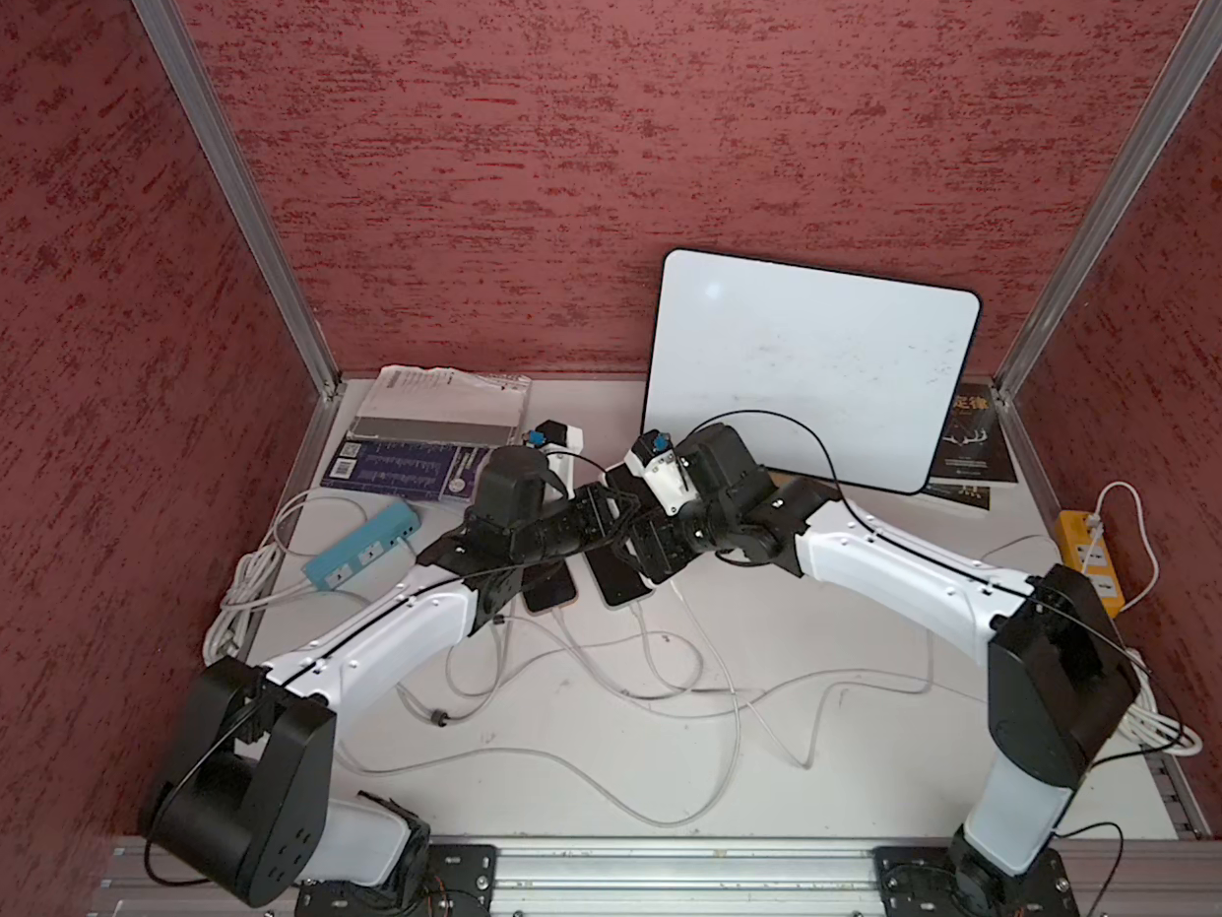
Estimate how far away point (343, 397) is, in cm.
121.7
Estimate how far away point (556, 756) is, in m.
0.839
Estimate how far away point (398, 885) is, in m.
0.663
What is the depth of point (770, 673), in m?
0.893
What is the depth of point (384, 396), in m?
1.175
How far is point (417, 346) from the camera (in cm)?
122.0
